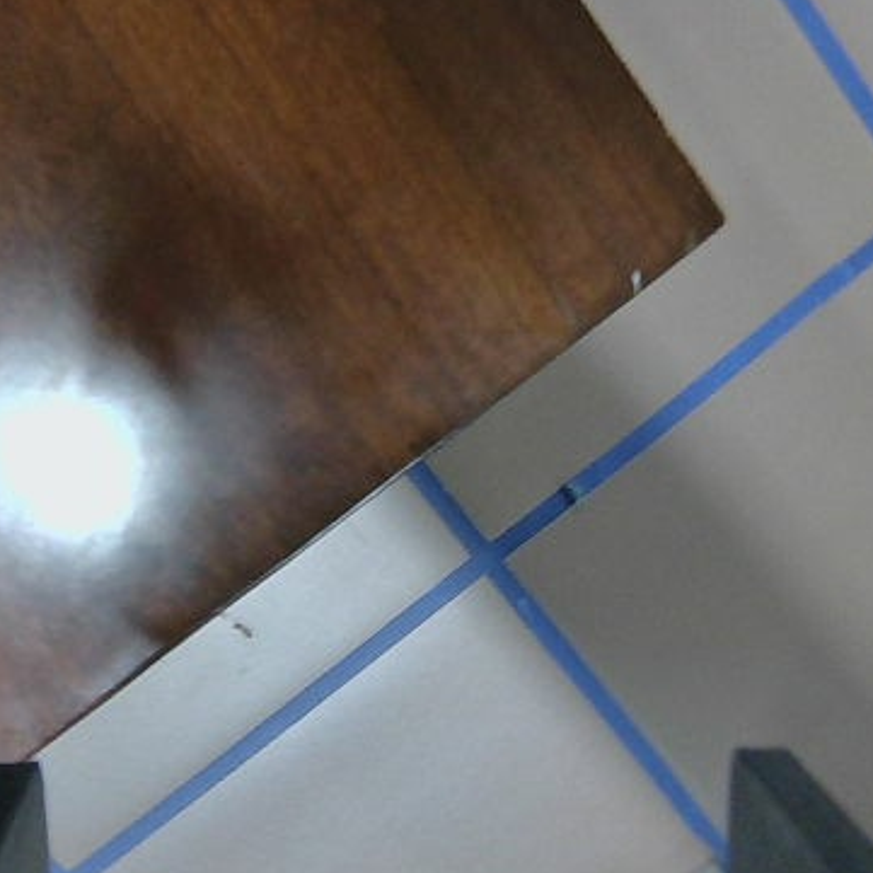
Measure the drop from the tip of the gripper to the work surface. Approx. 10.5 cm
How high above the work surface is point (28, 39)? Approx. 0.0 cm
